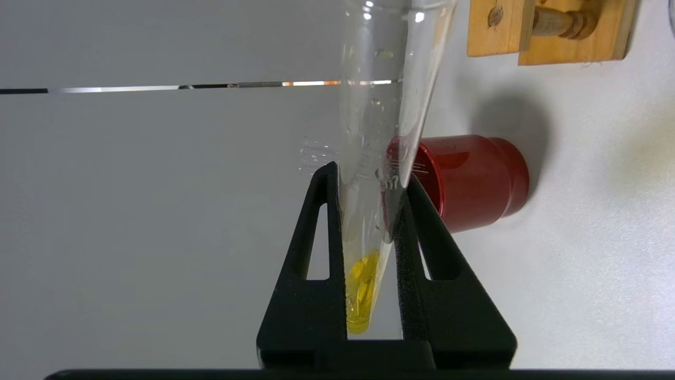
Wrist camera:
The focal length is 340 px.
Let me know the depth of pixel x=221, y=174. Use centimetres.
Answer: About 35.9 centimetres
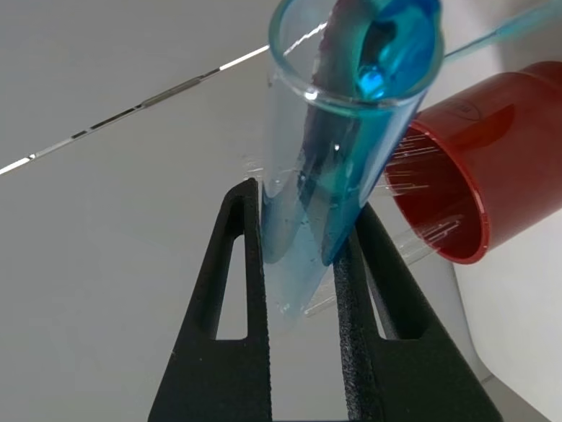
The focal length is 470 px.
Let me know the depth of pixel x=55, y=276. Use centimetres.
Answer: About 34.0 centimetres
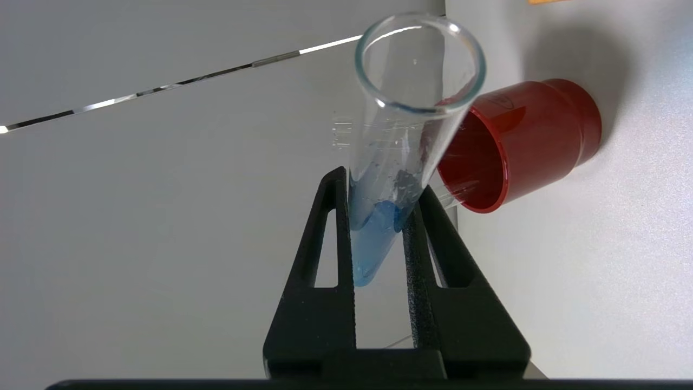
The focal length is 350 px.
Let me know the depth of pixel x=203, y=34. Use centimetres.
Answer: About 29.3 centimetres
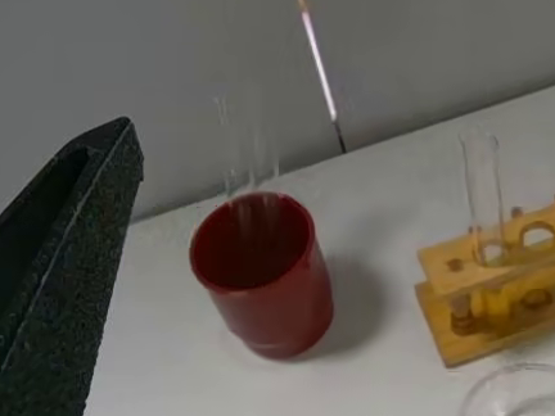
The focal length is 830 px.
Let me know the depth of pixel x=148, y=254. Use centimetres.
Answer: About 68.7 centimetres
